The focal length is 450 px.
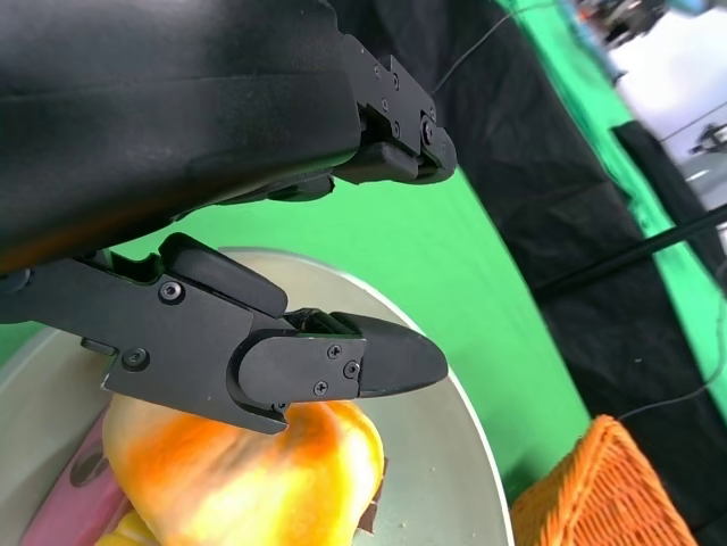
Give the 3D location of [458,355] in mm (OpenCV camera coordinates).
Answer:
(77, 71, 390)

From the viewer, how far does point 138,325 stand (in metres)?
0.091

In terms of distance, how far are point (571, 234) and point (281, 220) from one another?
593mm

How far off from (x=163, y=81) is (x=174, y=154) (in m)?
0.011

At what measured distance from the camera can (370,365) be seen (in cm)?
12.6

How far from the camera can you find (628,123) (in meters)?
0.939

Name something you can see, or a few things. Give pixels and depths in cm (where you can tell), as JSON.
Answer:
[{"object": "bowl", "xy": [454, 432]}, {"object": "roll", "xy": [240, 479], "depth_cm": 13.5}]

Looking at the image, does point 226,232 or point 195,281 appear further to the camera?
point 226,232

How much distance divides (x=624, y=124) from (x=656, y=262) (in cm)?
39.2

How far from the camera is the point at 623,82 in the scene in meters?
1.550

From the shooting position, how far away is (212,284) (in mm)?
105

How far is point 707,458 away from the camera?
68.2cm

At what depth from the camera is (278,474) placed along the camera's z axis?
0.139m

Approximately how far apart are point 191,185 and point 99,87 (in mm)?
18

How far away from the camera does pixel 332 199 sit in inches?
14.66

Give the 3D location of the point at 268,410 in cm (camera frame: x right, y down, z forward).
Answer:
(-2.7, 3.5, 11.5)

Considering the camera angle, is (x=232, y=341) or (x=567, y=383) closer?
(x=232, y=341)

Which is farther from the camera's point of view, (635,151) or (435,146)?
(635,151)
